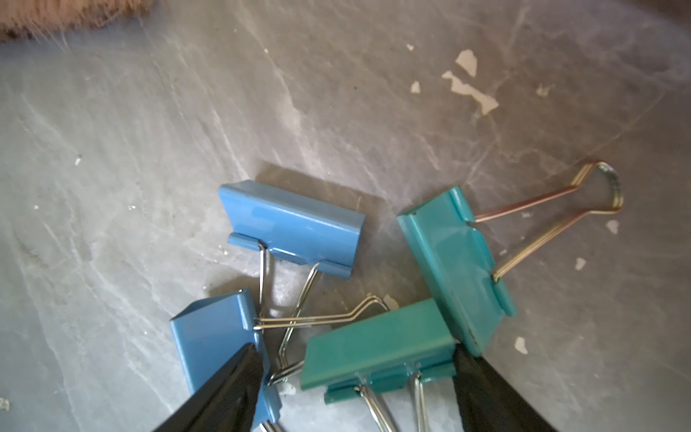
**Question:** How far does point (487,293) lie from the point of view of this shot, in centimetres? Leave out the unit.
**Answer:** 9.1

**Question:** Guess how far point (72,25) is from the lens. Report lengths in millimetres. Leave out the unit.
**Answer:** 101

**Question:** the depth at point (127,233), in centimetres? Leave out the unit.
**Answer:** 11.0

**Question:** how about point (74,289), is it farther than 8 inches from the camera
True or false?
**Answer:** false

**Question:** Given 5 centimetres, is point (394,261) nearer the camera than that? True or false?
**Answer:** false

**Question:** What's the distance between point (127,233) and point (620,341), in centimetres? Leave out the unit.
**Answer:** 21.3

